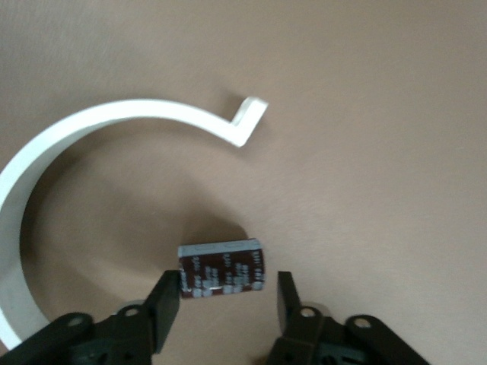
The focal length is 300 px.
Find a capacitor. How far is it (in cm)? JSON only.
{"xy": [221, 269], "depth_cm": 14.7}
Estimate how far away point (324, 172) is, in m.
0.18
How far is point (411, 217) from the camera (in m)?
0.20
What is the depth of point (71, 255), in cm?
15.7
